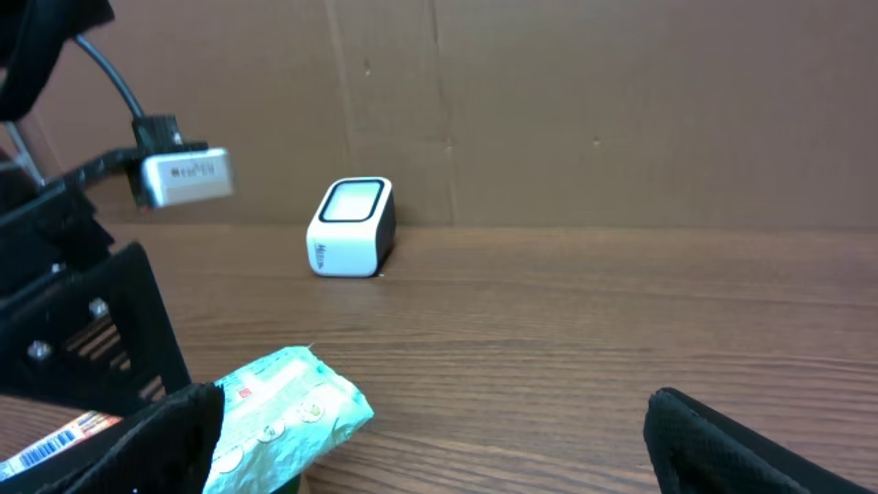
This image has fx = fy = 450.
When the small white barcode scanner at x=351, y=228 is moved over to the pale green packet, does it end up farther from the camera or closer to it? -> closer
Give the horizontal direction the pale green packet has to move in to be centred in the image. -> right
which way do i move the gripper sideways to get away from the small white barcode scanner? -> right
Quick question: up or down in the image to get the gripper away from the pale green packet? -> up
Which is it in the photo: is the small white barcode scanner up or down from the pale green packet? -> up
